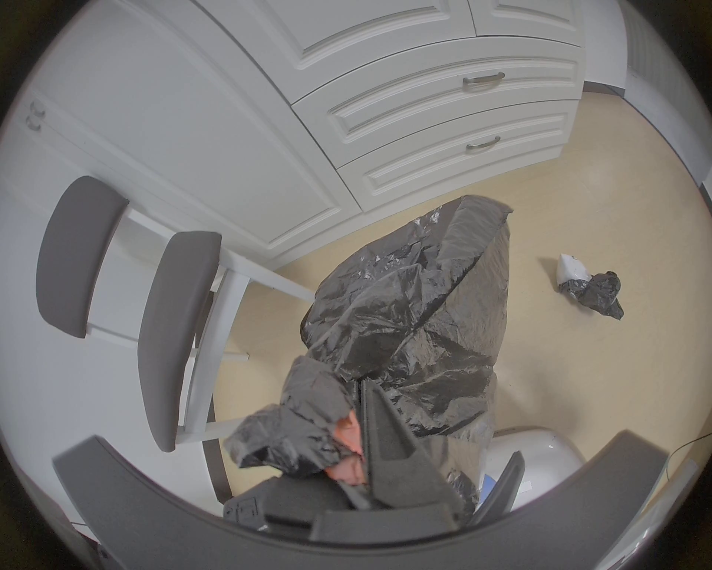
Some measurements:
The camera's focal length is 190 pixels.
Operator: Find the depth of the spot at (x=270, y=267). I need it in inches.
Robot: 30.2
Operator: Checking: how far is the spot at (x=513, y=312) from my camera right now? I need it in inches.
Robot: 15.6
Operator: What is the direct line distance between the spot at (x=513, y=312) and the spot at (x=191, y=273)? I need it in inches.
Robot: 26.0
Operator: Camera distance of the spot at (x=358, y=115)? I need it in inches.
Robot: 12.3
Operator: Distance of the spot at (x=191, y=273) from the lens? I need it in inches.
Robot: 8.5
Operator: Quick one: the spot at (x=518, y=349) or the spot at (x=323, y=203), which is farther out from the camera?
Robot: spot at (x=323, y=203)
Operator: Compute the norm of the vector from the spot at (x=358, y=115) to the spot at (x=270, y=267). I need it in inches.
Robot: 25.2
